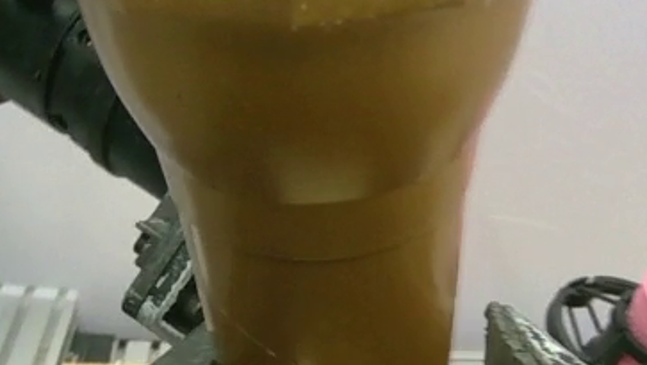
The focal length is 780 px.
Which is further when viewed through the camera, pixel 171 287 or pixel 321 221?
pixel 171 287

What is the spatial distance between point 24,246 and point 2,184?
6.6 centimetres

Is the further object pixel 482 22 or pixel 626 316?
pixel 626 316

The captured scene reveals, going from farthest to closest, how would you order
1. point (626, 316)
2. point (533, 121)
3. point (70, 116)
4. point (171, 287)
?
1. point (533, 121)
2. point (626, 316)
3. point (70, 116)
4. point (171, 287)

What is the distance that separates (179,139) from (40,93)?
0.593 feet

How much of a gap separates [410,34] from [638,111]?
2.041ft

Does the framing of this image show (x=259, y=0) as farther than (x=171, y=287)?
No

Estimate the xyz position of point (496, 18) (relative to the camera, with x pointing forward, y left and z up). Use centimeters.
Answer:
(6.8, -1.5, 1.4)

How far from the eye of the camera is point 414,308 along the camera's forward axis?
0.092m

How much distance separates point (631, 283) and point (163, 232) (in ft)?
0.937

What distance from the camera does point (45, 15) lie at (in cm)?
23.6

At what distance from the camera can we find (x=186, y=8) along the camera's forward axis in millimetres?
62

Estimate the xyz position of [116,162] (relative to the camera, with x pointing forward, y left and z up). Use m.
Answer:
(0.240, 0.062, 0.006)

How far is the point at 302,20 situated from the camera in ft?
0.202

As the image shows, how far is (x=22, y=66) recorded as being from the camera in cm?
24.0

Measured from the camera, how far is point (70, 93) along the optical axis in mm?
235

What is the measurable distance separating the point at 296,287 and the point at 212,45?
32mm

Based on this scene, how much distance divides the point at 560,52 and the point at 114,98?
17.75 inches

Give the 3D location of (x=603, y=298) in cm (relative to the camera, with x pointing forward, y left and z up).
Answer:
(39.4, -14.7, -6.1)

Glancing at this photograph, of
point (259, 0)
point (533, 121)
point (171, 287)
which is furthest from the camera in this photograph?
point (533, 121)

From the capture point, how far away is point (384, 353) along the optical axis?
93 millimetres

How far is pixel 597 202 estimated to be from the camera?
679mm

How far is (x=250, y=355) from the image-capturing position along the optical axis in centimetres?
9.7
